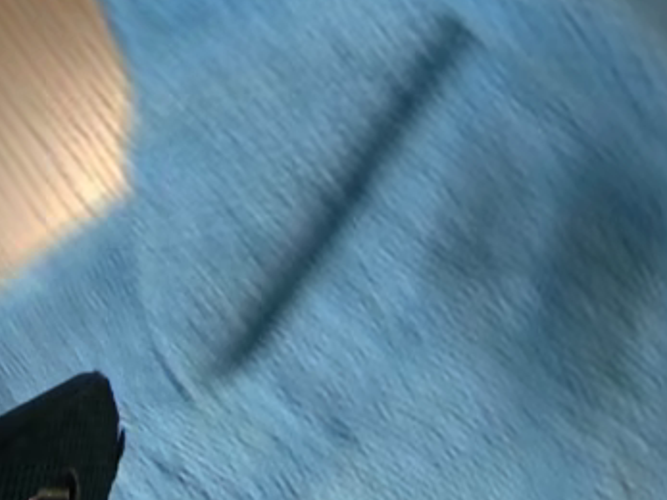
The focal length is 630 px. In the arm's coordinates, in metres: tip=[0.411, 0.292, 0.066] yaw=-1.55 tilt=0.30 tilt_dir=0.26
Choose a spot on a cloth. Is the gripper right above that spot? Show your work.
Cloth: pixel (579, 145)
Where the gripper would land: (431, 282)
Offset right in the picture ≈ 0.038 m
Offset up in the picture ≈ 0.038 m
Picture right, in the arm's axes = (cos(yaw), sin(yaw)) = (cos(-1.55), sin(-1.55)) = (0.021, -1.000)
Picture up, in the arm's axes = (-sin(yaw), cos(yaw)) = (1.000, 0.021)
Move = offset right * picture right + offset up * picture up = 0.038 * (0.021, -1.000) + 0.038 * (1.000, 0.021) = (0.039, -0.037) m
Target = tip + move = (0.411, 0.292) + (0.039, -0.037) = (0.450, 0.255) m
Length of the move = sqrt(0.039^2 + (-0.037)^2) = 0.054 m
Lined up (within 0.02 m)? 0.054 >= 0.02, so no
